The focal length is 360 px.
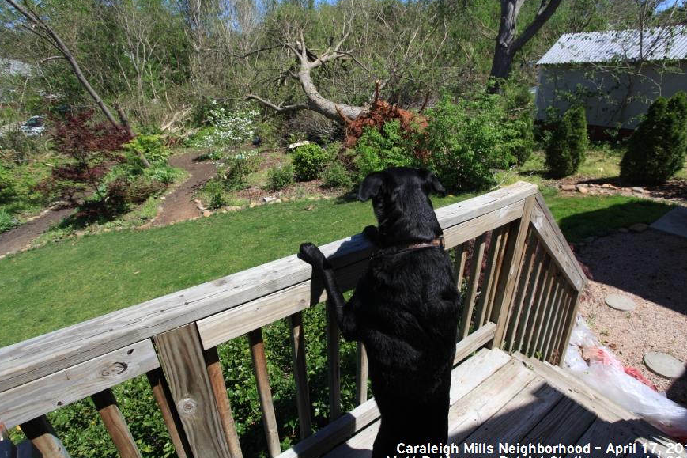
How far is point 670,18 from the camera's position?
10.7m

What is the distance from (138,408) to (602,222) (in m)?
7.76

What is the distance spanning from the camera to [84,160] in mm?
10791

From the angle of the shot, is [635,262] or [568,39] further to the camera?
[568,39]

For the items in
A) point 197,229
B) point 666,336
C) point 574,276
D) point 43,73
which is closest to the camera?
point 574,276

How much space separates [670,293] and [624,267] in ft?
2.19

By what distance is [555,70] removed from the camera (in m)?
14.6

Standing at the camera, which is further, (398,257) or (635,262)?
(635,262)

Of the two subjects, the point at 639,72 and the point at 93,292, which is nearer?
the point at 93,292

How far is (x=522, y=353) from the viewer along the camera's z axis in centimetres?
277

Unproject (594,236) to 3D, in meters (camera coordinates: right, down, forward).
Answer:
(4.43, 0.14, 6.34)

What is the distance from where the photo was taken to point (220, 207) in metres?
10.3

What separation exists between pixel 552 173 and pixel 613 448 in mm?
9348

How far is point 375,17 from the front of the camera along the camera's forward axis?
16509mm

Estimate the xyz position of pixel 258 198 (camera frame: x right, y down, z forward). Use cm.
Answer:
(-254, -93, 1083)

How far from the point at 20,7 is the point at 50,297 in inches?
379

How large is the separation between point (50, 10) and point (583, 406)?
25142 millimetres

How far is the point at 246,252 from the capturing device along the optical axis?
7.05m

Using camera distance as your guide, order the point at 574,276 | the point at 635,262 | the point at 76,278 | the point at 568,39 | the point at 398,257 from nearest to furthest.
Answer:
the point at 398,257 → the point at 574,276 → the point at 635,262 → the point at 76,278 → the point at 568,39

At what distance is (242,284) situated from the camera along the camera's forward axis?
3.79 ft

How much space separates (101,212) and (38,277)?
3.70 metres

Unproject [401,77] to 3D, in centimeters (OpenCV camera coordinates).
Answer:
(203, -533, 1268)

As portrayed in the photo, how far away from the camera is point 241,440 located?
2.24 m
